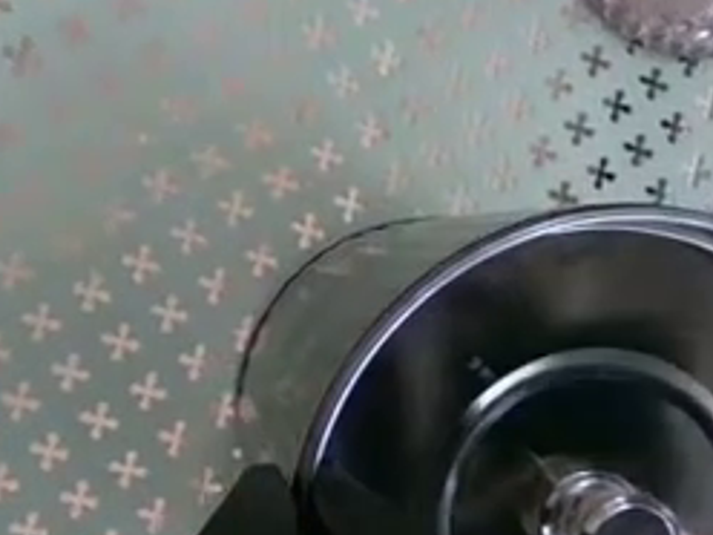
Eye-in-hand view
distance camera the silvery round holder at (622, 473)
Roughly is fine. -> That's 12 cm.
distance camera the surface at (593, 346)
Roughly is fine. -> That's 12 cm.
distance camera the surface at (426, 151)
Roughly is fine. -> That's 21 cm.
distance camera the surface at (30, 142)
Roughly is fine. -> That's 17 cm.
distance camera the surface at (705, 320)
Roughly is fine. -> That's 12 cm.
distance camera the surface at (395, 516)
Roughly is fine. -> That's 9 cm.
